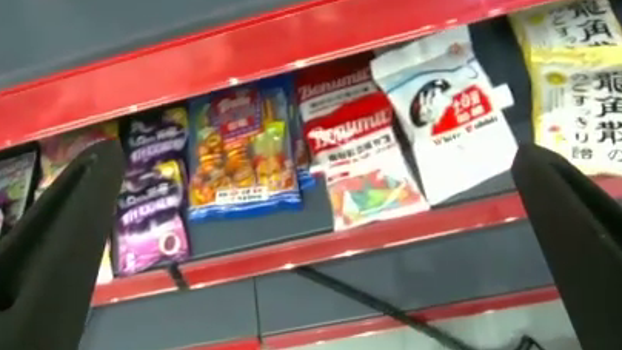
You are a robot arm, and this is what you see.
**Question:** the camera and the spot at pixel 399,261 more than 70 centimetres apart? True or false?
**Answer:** True.

